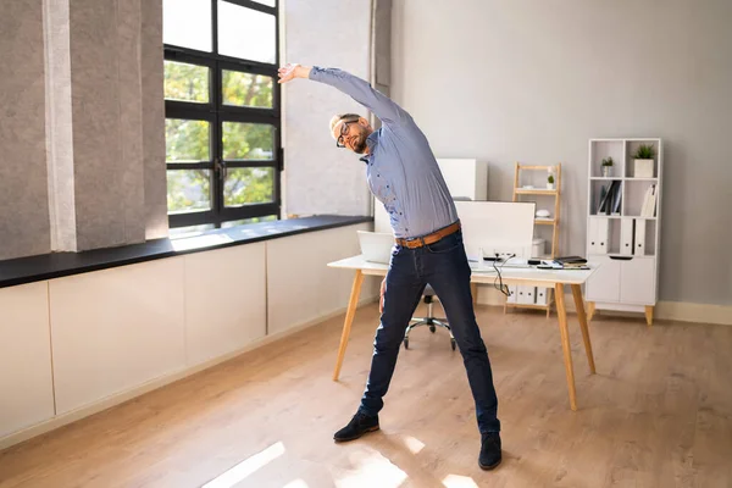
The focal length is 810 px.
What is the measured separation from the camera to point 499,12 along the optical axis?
755cm

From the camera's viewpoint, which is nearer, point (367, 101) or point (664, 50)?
point (367, 101)

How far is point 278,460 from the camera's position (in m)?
3.80

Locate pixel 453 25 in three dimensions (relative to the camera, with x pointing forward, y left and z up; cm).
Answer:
(776, -84, 211)

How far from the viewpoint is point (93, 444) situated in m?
4.01

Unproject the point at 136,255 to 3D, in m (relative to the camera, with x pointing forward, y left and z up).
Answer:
(4.73, 1.35, -0.07)

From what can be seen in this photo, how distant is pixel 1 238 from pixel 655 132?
17.4ft

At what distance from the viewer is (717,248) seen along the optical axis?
22.7ft

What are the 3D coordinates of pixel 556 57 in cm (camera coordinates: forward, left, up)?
(736, -174, 170)

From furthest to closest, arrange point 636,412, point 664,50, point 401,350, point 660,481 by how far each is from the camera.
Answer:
point 664,50 > point 401,350 > point 636,412 > point 660,481

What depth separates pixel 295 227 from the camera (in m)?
6.61

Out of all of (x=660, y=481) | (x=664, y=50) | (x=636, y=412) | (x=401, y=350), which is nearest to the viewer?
(x=660, y=481)

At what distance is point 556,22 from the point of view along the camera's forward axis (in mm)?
7336

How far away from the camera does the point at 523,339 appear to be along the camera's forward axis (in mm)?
6289

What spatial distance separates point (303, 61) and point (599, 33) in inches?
108

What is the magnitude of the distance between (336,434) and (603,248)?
3.84 m

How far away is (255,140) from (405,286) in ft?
12.4

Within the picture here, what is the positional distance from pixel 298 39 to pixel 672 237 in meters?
3.89

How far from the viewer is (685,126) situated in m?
6.92

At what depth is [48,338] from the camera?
4141 millimetres

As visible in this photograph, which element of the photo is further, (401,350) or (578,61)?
(578,61)

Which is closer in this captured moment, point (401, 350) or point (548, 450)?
point (548, 450)

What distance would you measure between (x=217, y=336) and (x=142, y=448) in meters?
1.58
